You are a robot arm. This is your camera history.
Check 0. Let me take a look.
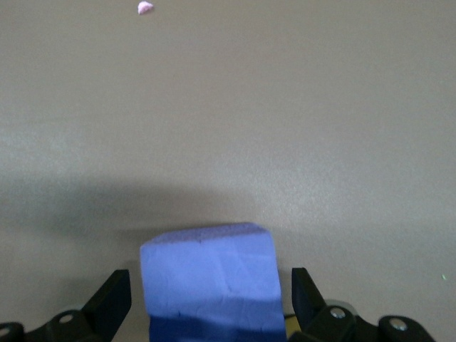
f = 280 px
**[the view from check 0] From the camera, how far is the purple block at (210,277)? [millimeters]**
About 110 millimetres from the camera.

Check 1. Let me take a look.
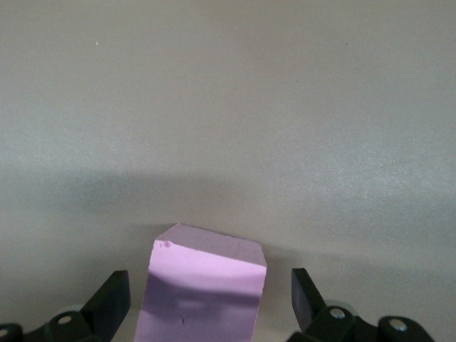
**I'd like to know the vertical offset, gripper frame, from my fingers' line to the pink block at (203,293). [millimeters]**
Move 4 millimetres down.

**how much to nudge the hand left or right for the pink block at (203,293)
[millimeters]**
Just about 3 millimetres left.

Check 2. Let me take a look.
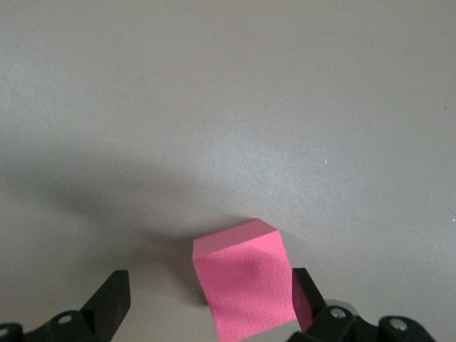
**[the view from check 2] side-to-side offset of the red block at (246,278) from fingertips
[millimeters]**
Something like 22 millimetres right.

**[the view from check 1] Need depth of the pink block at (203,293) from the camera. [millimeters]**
It's about 148 millimetres away.

